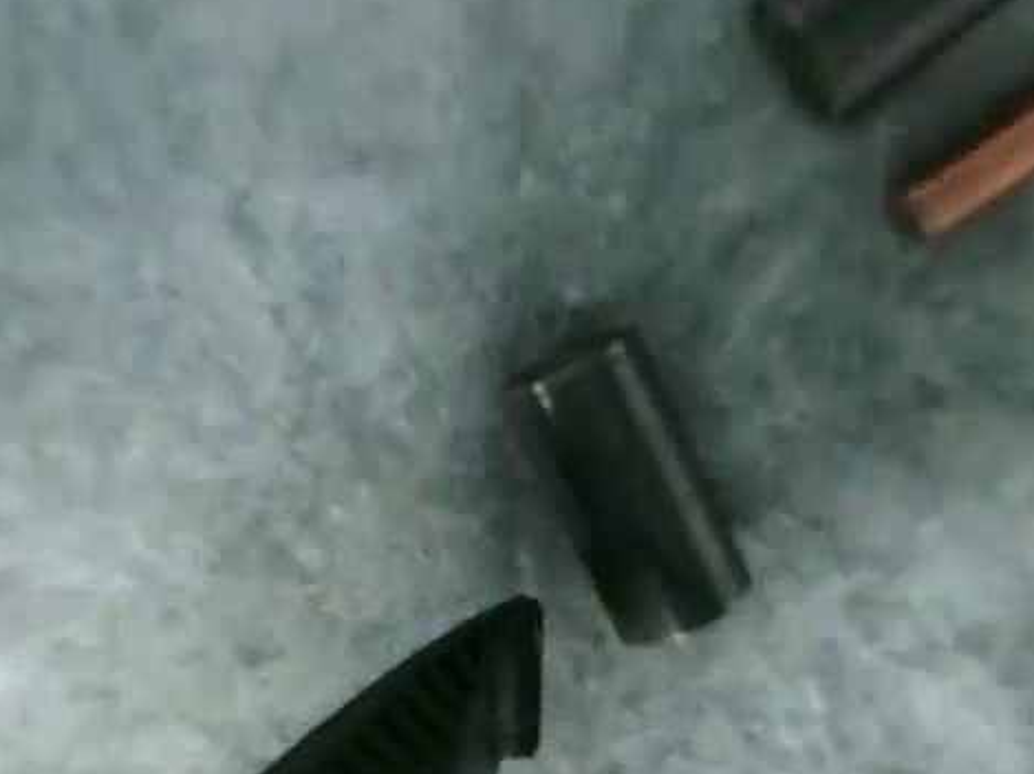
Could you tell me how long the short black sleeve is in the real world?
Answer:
3.7cm end to end.
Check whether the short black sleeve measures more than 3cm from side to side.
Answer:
no
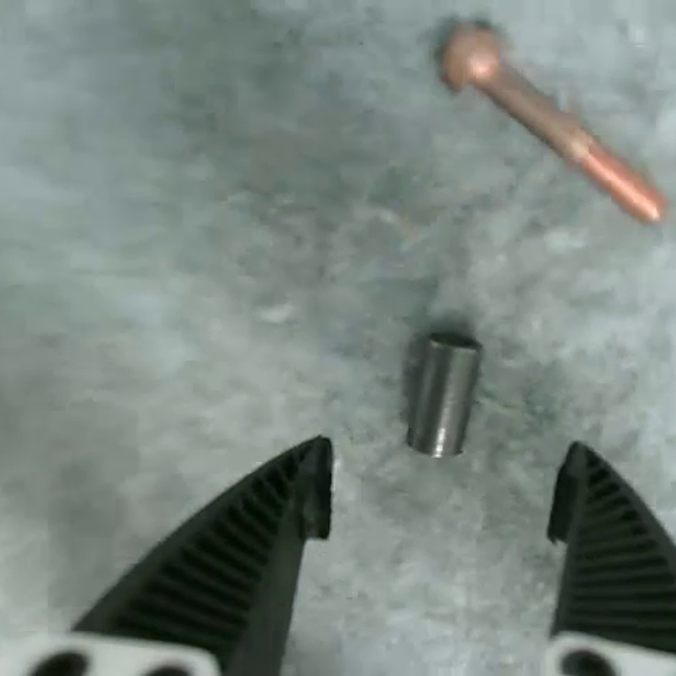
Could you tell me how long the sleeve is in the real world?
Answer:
3.6cm end to end.
